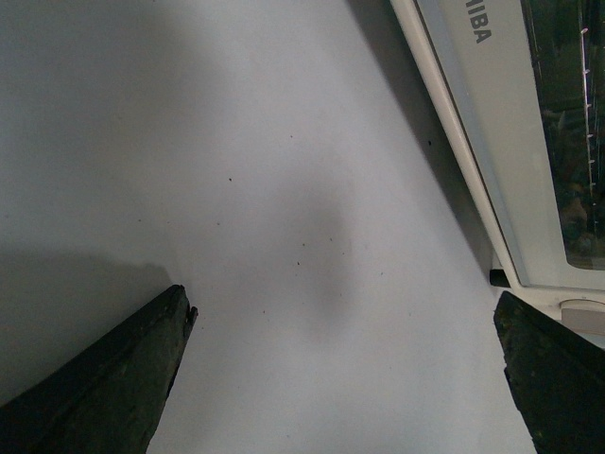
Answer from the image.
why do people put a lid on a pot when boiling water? The lid traps heat and steam, so the water boils faster.
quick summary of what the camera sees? Two dark gripper fingers over a bare, pale surface with small dark specks, and part of a white Toshiba device with a shiny dark panel at the upper right.
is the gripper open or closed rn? It's open, with the two dark fingers spread wide apart.
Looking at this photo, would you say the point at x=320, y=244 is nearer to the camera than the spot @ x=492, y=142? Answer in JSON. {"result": true}
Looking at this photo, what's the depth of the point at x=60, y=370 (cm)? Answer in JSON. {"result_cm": 6.7}
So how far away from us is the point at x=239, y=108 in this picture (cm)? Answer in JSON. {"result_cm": 11.7}
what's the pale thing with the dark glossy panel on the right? It looks like a pale-framed appliance or device with a dark, reflective glass panel, only partly in view.
